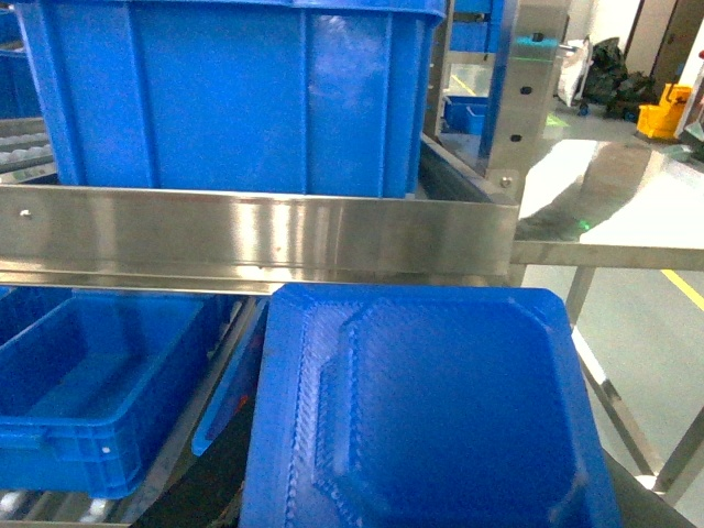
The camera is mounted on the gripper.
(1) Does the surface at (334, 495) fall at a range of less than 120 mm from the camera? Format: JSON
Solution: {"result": true}
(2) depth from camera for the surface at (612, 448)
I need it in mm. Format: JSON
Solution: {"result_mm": 1242}
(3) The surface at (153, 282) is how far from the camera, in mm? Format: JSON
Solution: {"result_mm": 415}
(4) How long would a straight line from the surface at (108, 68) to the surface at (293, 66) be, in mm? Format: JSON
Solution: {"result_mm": 148}
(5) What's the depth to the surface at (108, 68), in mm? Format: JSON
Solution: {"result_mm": 351}
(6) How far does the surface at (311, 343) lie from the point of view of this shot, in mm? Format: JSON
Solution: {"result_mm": 67}
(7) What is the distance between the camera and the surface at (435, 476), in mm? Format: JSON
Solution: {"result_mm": 62}
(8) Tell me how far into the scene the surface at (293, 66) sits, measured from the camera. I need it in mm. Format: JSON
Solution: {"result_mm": 349}
